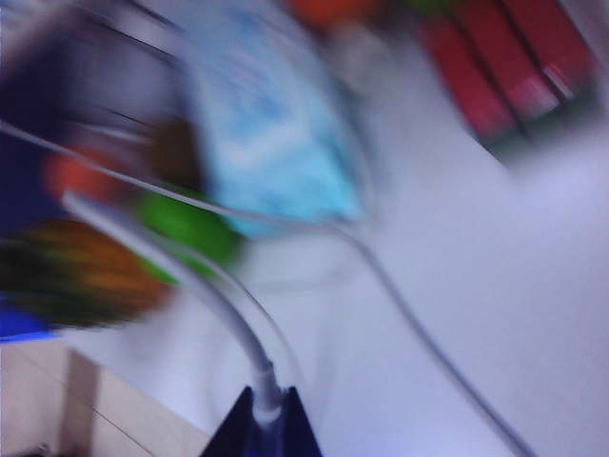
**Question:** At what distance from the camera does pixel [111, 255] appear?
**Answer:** 0.36 m.

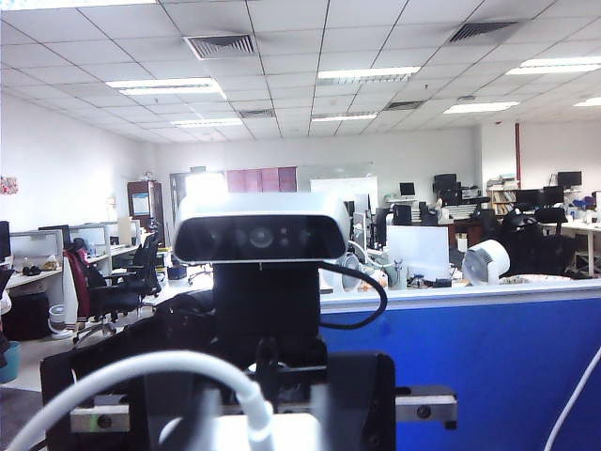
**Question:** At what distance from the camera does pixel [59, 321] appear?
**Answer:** 3.73 m.

